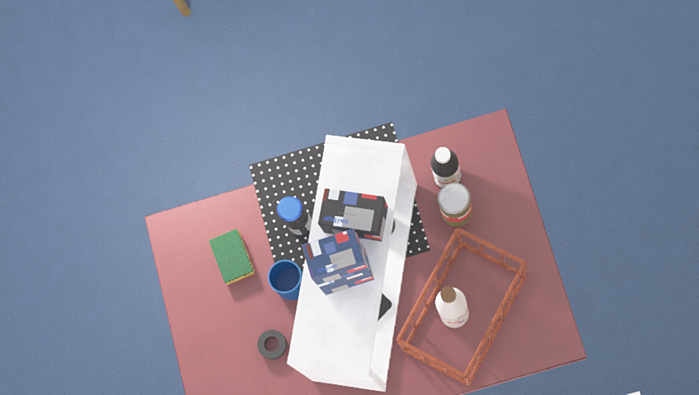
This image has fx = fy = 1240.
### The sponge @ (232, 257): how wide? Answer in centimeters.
7 centimeters.

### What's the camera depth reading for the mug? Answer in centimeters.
266 centimeters.

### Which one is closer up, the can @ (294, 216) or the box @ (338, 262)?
The box.

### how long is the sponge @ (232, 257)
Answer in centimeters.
11 centimeters.

